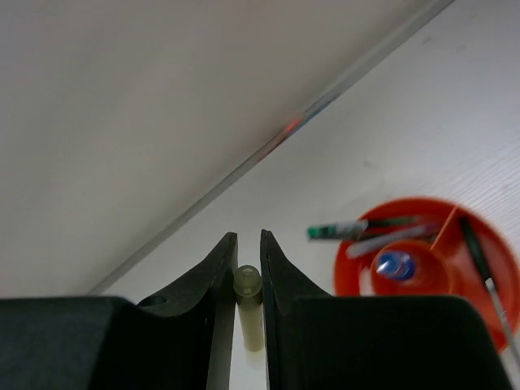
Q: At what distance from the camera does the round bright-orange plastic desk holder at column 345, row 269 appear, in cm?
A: 31.8
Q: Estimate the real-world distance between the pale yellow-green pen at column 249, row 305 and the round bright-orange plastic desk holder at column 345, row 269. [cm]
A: 20.7
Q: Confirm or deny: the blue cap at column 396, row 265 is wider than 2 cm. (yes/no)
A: Yes.
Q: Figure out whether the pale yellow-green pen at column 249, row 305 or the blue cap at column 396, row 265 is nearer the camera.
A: pale yellow-green pen
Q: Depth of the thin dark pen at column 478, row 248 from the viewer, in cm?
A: 26.6
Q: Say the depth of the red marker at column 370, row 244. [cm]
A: 30.4
